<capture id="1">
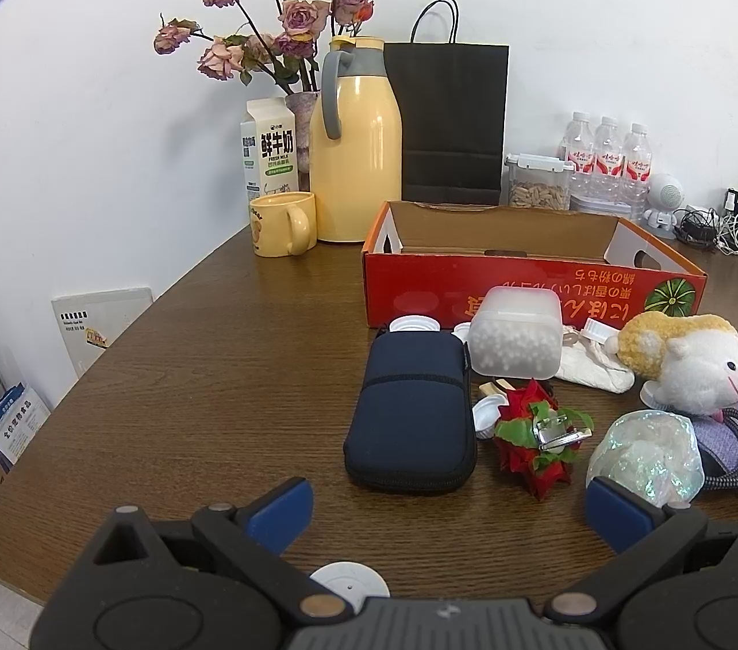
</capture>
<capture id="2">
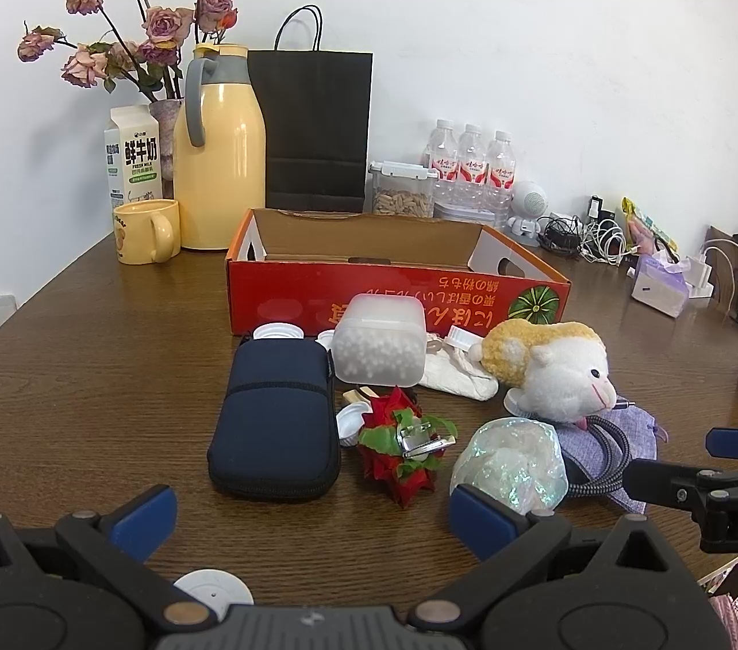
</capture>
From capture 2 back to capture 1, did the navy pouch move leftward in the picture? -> no
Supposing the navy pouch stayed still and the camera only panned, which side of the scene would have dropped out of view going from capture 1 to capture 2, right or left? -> left
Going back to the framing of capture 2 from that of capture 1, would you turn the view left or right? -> right
